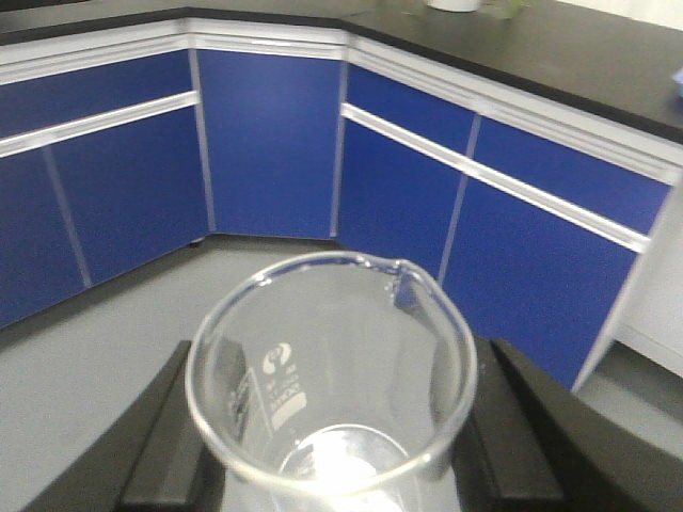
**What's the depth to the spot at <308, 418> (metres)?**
0.131m

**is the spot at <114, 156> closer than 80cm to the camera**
no

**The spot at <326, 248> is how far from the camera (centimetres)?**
173.0cm

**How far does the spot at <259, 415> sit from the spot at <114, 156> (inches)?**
51.5in

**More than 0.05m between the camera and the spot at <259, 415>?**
yes

